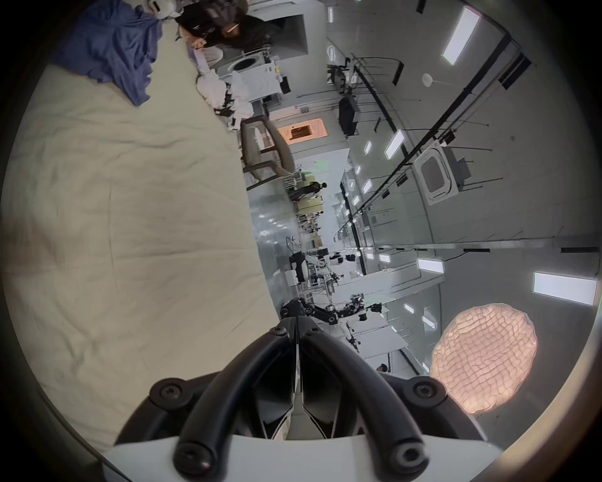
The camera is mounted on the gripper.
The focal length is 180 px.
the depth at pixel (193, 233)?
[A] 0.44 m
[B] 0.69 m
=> A
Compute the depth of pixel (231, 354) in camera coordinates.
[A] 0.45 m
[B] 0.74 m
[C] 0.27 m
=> A
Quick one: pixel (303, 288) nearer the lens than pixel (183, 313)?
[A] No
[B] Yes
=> A
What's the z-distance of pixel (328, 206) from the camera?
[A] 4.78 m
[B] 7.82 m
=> B
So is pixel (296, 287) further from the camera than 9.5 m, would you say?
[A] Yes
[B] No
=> B
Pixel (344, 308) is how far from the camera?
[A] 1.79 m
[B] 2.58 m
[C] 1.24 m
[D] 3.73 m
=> B
